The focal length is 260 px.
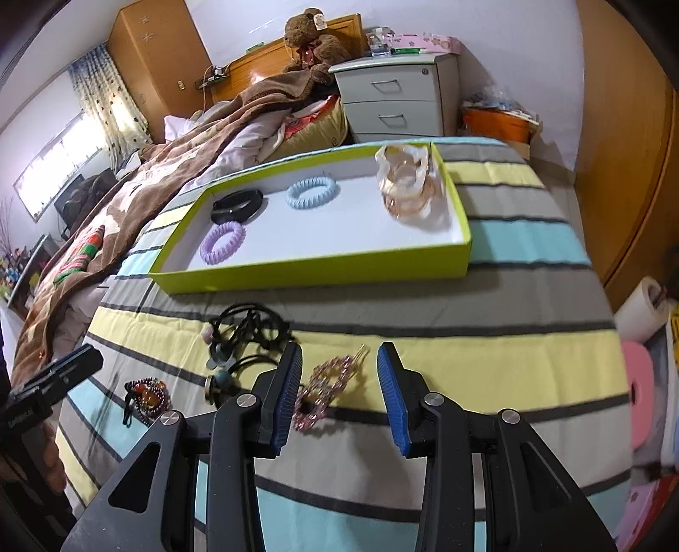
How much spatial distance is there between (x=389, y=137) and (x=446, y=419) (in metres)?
1.035

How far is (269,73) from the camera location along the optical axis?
1.255m

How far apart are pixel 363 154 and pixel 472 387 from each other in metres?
0.234

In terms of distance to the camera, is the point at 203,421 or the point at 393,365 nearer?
the point at 203,421

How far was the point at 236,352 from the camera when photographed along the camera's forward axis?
17.0 centimetres

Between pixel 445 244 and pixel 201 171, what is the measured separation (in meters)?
0.745

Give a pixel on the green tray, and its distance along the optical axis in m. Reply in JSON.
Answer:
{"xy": [314, 272], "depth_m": 0.171}

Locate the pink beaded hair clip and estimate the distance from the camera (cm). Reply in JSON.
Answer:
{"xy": [327, 387], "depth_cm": 13.7}

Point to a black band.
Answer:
[238, 206]

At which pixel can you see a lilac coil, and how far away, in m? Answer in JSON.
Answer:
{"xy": [223, 242], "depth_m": 0.255}

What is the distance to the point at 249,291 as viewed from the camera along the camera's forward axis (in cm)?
20.2

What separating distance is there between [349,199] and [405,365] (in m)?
0.167

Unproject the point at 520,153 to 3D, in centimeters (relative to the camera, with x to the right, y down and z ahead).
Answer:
(72.3, -52.0, 74.8)

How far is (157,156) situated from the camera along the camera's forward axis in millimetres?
1188

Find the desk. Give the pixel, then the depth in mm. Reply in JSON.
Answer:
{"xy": [531, 374], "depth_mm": 110}

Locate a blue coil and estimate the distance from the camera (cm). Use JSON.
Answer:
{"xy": [312, 191], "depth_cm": 26.9}

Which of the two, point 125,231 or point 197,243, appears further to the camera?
point 125,231

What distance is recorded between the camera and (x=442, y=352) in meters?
0.135

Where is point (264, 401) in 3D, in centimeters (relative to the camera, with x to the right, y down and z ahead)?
(-2.4, 3.8, 7.7)

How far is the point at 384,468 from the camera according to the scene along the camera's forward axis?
10.6 cm

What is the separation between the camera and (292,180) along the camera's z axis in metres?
0.279

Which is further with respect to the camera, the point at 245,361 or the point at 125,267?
the point at 125,267

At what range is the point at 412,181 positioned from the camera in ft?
0.612
